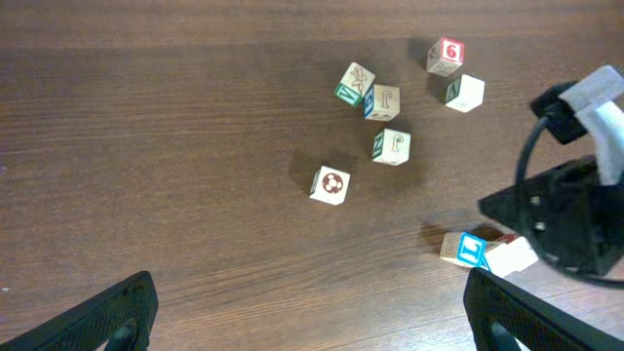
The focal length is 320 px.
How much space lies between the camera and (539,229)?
25.0 centimetres

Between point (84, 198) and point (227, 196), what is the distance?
132 mm

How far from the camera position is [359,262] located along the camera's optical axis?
33.6 cm

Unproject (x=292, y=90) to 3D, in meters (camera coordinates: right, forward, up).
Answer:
(-0.023, 0.359, 0.097)

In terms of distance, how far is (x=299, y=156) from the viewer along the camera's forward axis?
346 millimetres

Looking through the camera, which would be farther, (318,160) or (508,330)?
(318,160)

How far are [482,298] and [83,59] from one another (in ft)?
1.302

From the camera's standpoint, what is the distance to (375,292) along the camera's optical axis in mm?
333

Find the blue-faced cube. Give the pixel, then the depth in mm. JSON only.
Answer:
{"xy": [472, 250], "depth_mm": 336}

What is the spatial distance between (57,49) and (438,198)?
437 millimetres

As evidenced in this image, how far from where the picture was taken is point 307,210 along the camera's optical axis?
0.336 m

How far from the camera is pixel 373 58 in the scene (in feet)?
1.273

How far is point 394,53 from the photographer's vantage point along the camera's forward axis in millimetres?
395

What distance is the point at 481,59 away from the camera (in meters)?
0.421

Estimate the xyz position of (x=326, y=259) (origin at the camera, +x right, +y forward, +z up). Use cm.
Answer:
(1.4, 33.0, -8.7)

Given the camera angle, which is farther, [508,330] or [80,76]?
[80,76]

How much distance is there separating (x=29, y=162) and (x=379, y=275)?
0.360 meters

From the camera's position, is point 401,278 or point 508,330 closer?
point 508,330
